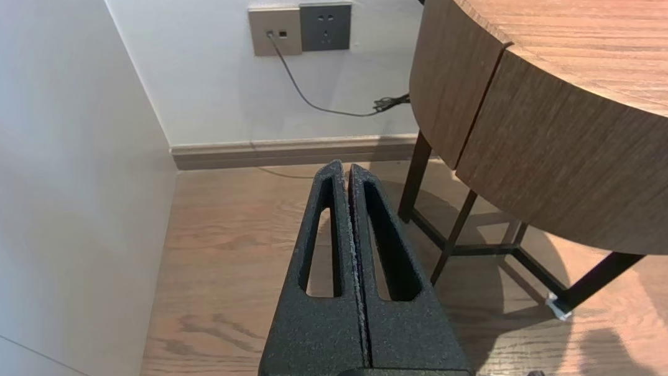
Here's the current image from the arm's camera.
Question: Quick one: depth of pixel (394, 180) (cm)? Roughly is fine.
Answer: 97 cm

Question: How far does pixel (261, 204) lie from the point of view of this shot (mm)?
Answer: 918 mm

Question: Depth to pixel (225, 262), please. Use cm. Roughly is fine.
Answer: 83 cm

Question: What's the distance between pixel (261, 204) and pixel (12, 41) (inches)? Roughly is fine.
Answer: 22 in

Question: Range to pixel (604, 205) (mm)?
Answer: 336 mm

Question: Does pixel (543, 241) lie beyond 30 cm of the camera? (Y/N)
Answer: Y

